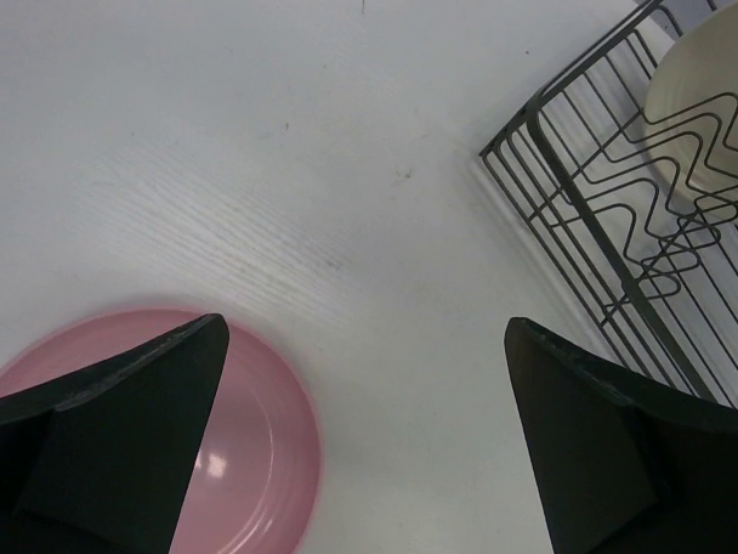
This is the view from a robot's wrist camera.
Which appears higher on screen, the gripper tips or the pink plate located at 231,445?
the gripper tips
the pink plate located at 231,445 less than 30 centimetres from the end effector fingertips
yes
